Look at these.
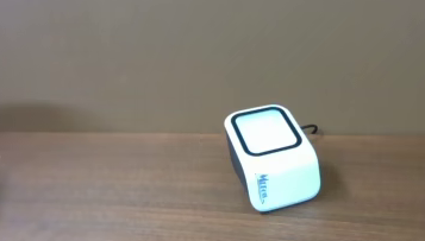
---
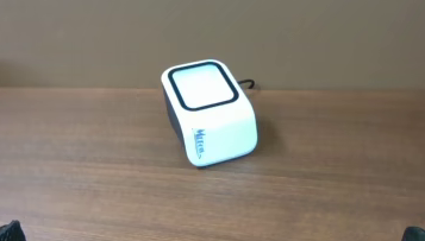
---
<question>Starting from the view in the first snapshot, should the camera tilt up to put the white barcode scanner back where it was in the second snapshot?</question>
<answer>no</answer>
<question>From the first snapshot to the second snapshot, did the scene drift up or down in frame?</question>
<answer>up</answer>
